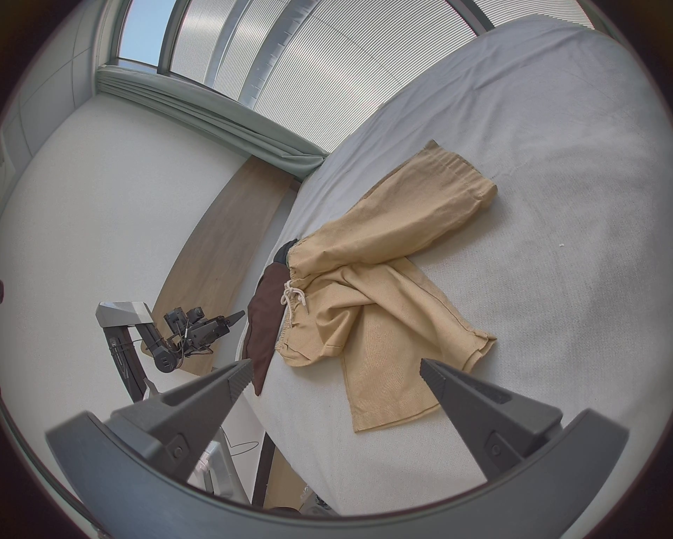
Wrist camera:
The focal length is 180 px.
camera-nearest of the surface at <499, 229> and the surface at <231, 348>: the surface at <499, 229>
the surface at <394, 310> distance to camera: 20 cm
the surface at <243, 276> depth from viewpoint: 98 cm
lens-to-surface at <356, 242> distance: 27 cm
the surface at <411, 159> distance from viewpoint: 31 cm
